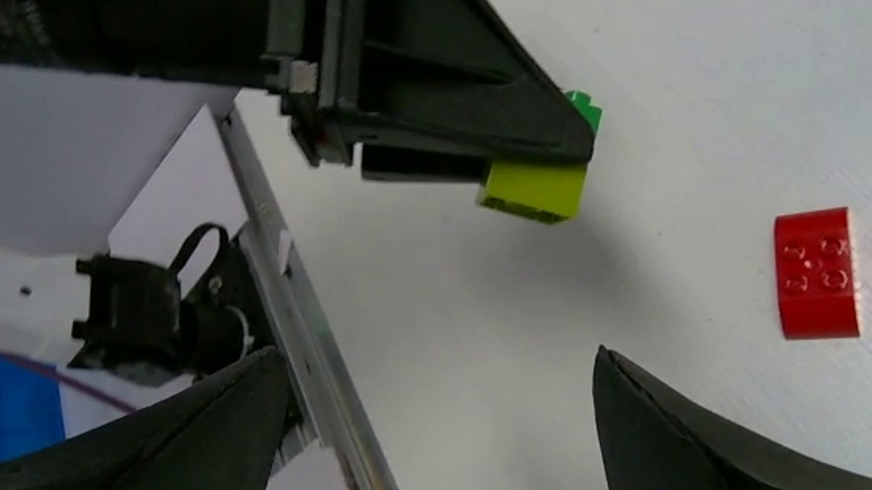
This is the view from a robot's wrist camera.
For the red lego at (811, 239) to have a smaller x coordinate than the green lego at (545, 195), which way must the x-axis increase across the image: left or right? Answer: left
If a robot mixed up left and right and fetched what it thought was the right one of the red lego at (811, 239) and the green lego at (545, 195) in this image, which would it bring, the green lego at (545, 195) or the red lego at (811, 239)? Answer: the green lego
